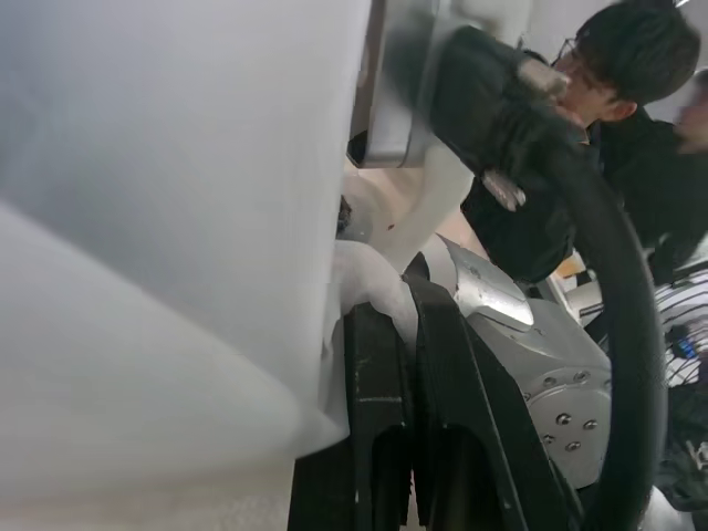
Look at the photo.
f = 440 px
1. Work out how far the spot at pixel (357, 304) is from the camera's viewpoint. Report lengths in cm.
7.6 cm
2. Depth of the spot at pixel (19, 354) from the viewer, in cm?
9.5 cm
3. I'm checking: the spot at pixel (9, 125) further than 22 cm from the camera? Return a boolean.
false
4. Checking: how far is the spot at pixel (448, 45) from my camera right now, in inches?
3.6 in
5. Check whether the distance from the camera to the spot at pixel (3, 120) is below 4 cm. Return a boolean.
false
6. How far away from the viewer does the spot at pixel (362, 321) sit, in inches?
2.8 in
